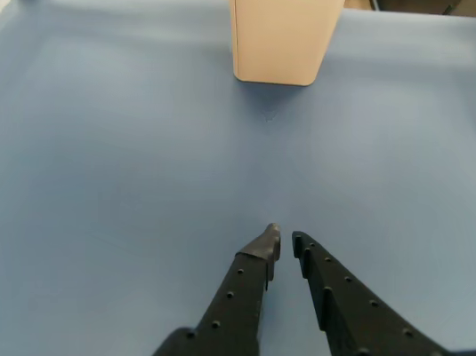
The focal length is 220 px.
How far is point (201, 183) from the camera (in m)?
0.162
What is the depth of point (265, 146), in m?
0.176
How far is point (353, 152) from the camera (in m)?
0.176
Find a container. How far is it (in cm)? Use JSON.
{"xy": [285, 27], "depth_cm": 15.8}
